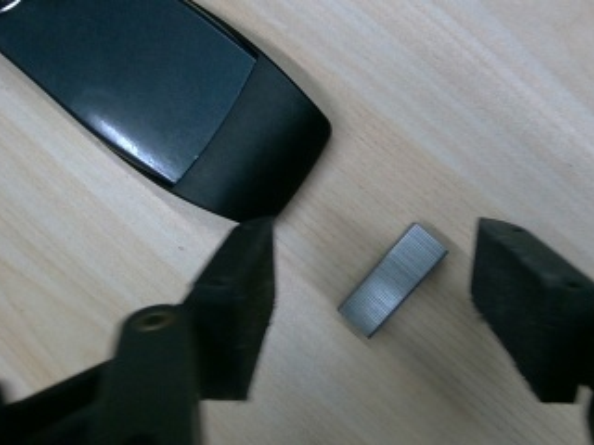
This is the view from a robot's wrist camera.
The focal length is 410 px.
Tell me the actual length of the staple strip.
3.6 cm.
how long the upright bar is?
There isn't an upright bar in this view.
